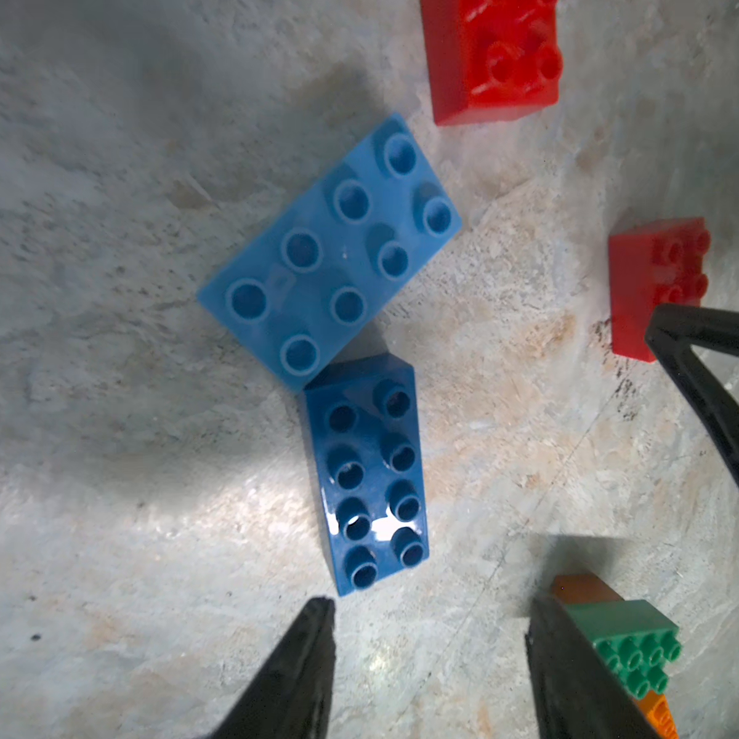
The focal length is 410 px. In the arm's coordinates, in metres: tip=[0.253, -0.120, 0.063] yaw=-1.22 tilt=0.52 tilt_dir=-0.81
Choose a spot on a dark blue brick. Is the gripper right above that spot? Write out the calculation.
Dark blue brick: pixel (368, 472)
Going straight down, the gripper lands at: (377, 526)
Gap right in the image ~ -0.001 m
Gap up in the image ~ 0.016 m
Image right, in the arm's axes = (cos(yaw), sin(yaw)) = (cos(-1.22), sin(-1.22)) = (0.344, -0.939)
Image up, in the arm's axes = (-sin(yaw), cos(yaw)) = (0.939, 0.344)
Move = gap right * image right + gap up * image up = -0.001 * (0.344, -0.939) + 0.016 * (0.939, 0.344) = (0.015, 0.006) m
New position = tip + move = (0.253, -0.120) + (0.015, 0.006) = (0.268, -0.114) m
Distance to move = sqrt(0.015**2 + 0.006**2) = 0.016 m
Lined up (within 0.02 m)? 0.016 < 0.02, so yes
